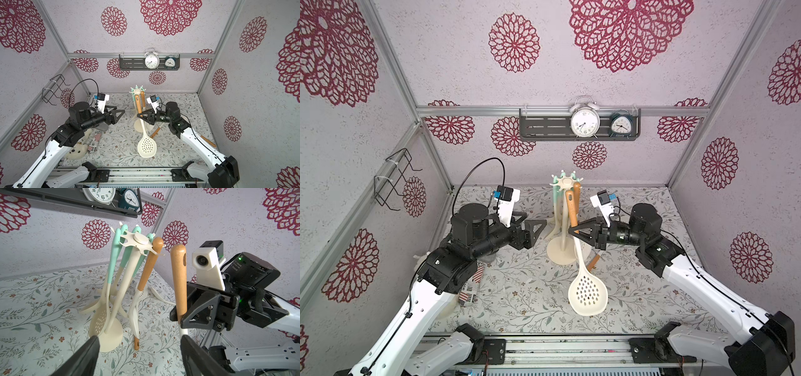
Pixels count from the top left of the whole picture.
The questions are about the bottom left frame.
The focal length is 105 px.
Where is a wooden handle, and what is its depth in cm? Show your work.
Position in the image: (179, 279)
Opposite edges: (177, 244), (184, 314)
Size in the image = √((184 − 177)² + (314 − 244)²) = 70 px
True size ≈ 10.0 cm
Depth = focal length × true size / size in the image = 105 × 10.0 / 70 = 15.0 cm
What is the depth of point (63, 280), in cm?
52.1
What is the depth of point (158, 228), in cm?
82.8
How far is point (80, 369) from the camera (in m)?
0.070
